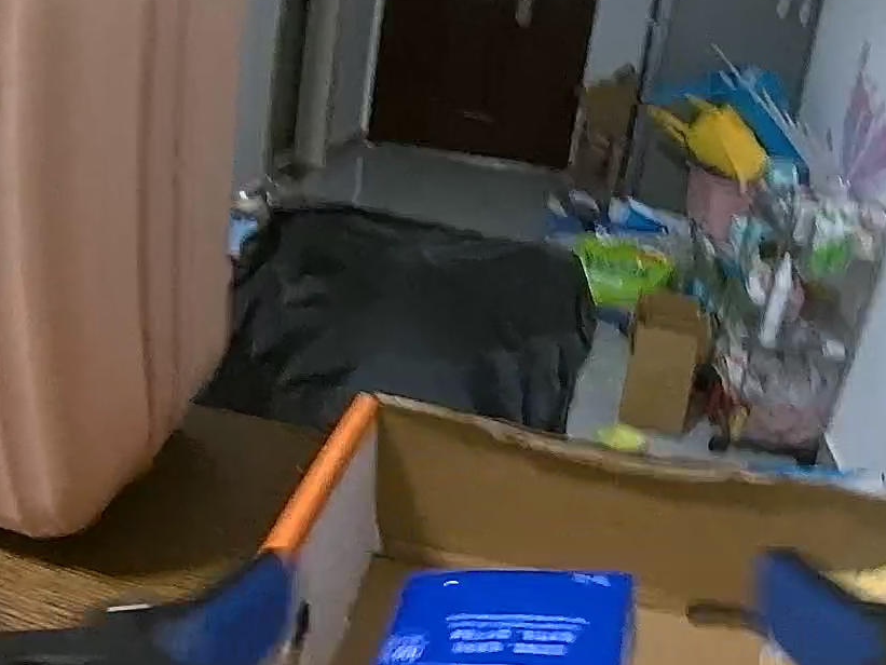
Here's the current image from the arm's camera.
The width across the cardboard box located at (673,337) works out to 16cm.
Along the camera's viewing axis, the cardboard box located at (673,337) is 193cm out.
